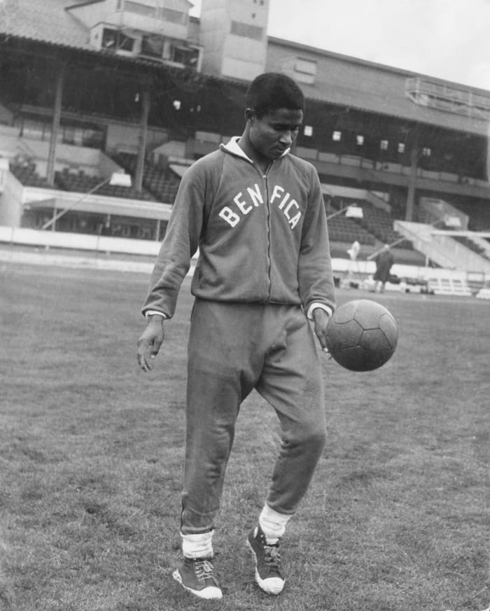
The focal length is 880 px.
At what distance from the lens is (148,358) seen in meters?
3.26

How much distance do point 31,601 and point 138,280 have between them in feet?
61.2

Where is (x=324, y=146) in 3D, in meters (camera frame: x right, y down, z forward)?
(3.80, -7.61, 42.03)

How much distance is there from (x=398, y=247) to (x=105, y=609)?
36906 millimetres

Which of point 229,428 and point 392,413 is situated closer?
point 229,428

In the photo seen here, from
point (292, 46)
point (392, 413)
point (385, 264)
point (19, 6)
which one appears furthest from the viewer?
point (292, 46)

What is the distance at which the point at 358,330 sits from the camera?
3.45m

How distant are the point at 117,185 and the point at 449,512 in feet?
100

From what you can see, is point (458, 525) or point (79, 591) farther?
point (458, 525)

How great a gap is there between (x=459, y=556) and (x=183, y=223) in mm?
1868

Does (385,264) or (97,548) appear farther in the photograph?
(385,264)

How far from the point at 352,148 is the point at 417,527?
40.1m

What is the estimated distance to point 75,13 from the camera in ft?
116

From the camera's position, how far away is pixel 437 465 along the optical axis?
5.40 m

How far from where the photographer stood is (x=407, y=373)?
939cm

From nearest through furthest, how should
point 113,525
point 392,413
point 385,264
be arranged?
1. point 113,525
2. point 392,413
3. point 385,264

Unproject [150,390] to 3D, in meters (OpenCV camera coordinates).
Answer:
(-0.82, 0.73, 7.59)

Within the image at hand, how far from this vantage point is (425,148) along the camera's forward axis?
43875 mm

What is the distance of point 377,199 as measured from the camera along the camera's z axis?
142ft

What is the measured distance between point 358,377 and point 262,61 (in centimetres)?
3064

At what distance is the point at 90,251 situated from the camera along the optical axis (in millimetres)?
30156

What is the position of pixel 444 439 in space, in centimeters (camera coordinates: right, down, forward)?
(140, 94, 616)

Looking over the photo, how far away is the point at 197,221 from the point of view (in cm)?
334
